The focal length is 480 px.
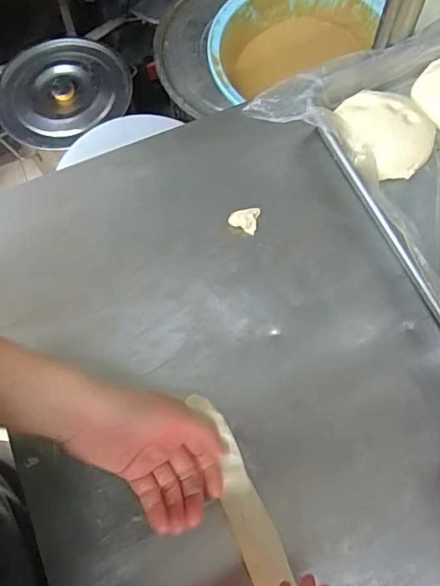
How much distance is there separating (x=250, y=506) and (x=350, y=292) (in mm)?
219

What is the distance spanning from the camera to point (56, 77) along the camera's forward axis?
1.180 m

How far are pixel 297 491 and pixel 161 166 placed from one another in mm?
367

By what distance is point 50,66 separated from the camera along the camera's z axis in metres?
1.189

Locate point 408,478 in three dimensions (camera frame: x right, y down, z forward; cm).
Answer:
(16.8, 16.5, 42.5)

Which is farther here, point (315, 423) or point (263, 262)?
point (263, 262)

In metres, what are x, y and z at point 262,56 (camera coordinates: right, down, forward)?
(0.094, -0.522, 1.060)

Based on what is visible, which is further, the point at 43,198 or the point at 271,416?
the point at 43,198

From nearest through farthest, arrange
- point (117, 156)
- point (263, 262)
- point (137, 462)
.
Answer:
point (137, 462), point (263, 262), point (117, 156)

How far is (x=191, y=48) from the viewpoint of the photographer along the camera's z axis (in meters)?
1.092

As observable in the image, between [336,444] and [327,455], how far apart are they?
1.3 cm

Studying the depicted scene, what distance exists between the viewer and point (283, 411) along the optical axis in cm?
44.9

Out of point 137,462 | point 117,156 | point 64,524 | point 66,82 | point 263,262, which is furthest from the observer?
point 66,82

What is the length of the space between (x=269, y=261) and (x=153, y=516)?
258mm

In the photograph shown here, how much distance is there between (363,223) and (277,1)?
69.5 cm

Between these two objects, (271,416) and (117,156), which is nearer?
(271,416)

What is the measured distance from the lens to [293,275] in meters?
0.486

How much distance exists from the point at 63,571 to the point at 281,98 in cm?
48.7

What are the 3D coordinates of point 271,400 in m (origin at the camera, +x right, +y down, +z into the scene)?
(0.048, 0.101, 0.452)

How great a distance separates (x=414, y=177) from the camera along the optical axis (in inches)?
20.18

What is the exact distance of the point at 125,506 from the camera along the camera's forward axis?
424 millimetres

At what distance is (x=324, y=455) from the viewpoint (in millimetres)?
436

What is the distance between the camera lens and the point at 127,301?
19.24 inches
